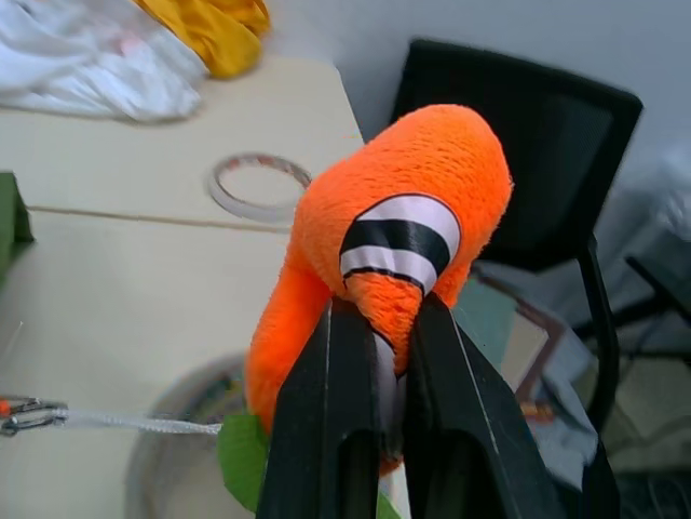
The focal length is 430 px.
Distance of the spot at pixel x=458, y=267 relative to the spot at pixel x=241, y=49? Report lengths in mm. around 565 mm
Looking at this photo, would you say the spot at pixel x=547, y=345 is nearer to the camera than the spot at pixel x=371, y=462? no
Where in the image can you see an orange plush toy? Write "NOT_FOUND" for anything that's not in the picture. x=401, y=237
